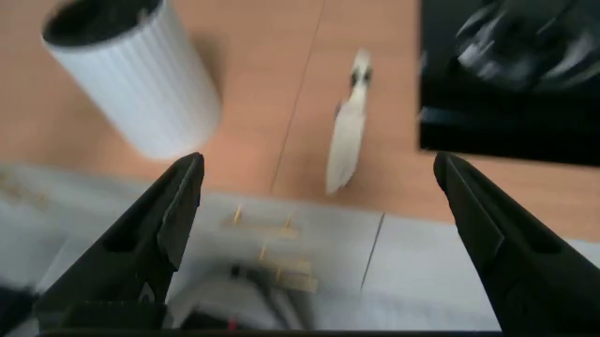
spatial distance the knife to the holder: 274 mm.
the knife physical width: 42 mm.
